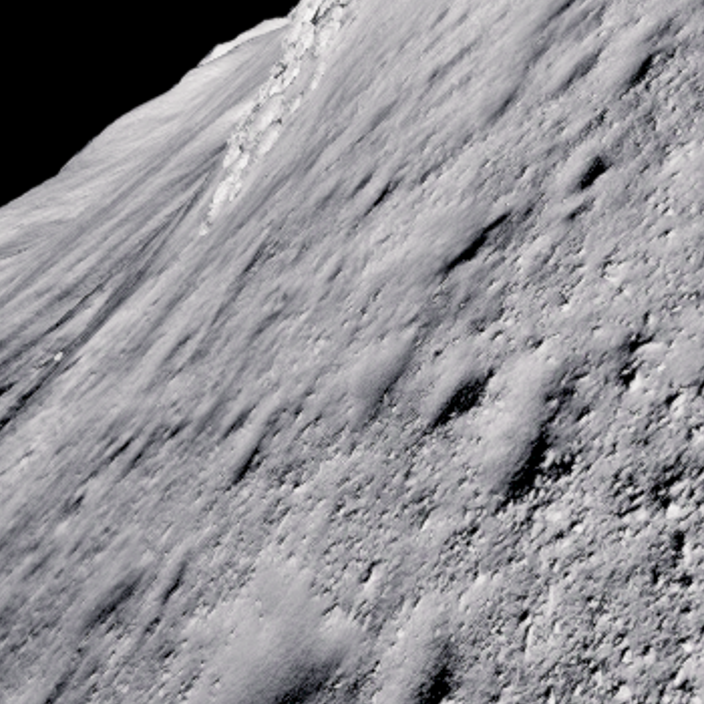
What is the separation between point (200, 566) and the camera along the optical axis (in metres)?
7.03

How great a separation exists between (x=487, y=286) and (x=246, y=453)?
3.60 metres

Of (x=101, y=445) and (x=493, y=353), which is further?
(x=101, y=445)

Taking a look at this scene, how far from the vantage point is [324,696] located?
4.52 m

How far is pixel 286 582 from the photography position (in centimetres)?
563

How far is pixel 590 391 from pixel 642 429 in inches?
20.8

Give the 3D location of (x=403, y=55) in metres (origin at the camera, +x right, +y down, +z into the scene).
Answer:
(1.04, -5.87, 12.15)

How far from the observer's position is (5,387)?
41.2 m

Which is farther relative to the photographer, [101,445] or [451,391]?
[101,445]

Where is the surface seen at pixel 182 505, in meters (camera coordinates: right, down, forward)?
(-2.00, 1.82, 8.32)

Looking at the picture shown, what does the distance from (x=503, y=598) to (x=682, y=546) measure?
111 cm

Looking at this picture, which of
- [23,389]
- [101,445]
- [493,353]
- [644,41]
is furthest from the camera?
[23,389]

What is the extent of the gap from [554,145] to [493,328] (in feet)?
7.55

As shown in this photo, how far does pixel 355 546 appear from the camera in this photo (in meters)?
5.17

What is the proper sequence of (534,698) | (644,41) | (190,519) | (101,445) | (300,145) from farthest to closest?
(300,145) → (101,445) → (190,519) → (644,41) → (534,698)

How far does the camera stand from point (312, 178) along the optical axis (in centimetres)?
1249

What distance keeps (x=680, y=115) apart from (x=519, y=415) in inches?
113

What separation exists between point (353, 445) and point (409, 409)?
71 centimetres

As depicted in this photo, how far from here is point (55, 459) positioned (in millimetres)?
15765

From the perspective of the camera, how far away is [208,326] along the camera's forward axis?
12.3 m

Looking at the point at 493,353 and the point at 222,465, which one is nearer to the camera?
the point at 493,353

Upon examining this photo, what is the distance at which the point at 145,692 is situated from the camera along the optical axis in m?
6.42

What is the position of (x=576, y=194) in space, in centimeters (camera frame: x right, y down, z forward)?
(202, -142, 546)
